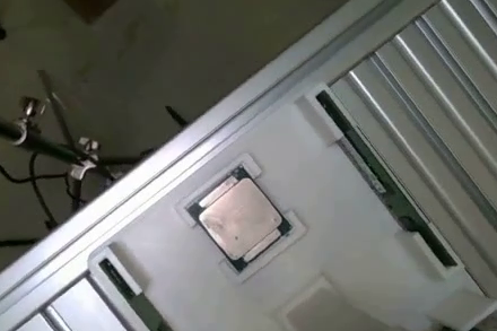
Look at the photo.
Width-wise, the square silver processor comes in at 1.7in.
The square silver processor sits 10.9in from the camera.
